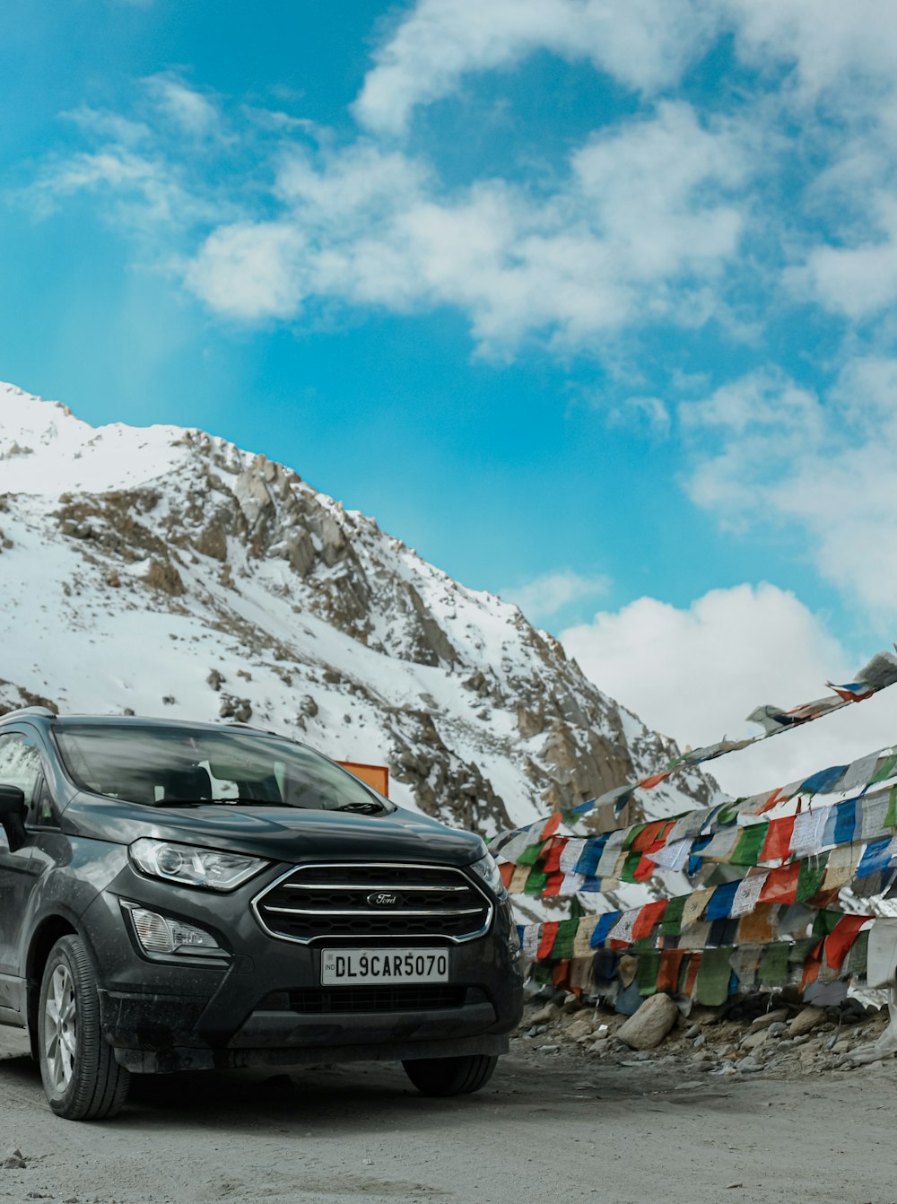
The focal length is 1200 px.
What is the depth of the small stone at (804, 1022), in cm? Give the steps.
Endpoints: (787, 1033), (824, 1009)
Real span: about 25.1 cm
Span in pixels = sqrt((824 - 787)^2 + (1033 - 1009)^2) = 44 px
Distance from the camera = focal length * real span / span in pixels = 1200 * 25.1 / 44 = 684.5 cm
